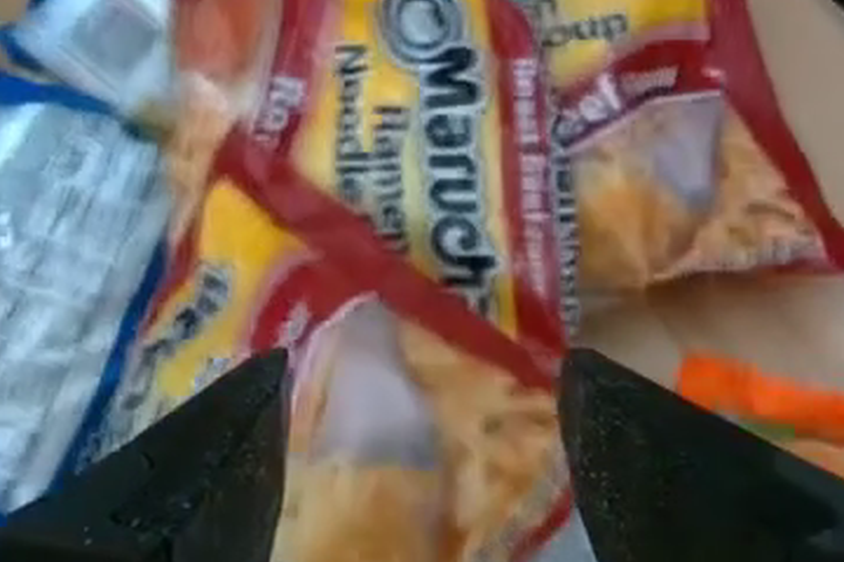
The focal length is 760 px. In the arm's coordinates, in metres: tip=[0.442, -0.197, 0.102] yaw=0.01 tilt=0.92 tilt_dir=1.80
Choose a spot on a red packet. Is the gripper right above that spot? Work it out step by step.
Red packet: pixel (404, 448)
Where the gripper would land: (454, 430)
Offset right in the picture: about -0.008 m
Offset up in the picture: about -0.003 m
Picture right, in the arm's axes = (cos(yaw), sin(yaw)) = (cos(0.01), sin(0.01)) = (1.000, 0.010)
Picture up, in the arm's axes = (-sin(yaw), cos(yaw)) = (-0.010, 1.000)
Move = offset right * picture right + offset up * picture up = -0.008 * (1.000, 0.010) + (-0.003) * (-0.010, 1.000) = (-0.008, -0.003) m
New position = tip + move = (0.442, -0.197) + (-0.008, -0.003) = (0.434, -0.200) m
Length of the move = sqrt((-0.008)^2 + (-0.003)^2) = 0.009 m
Lined up (within 0.02 m)? 0.009 < 0.02, so yes
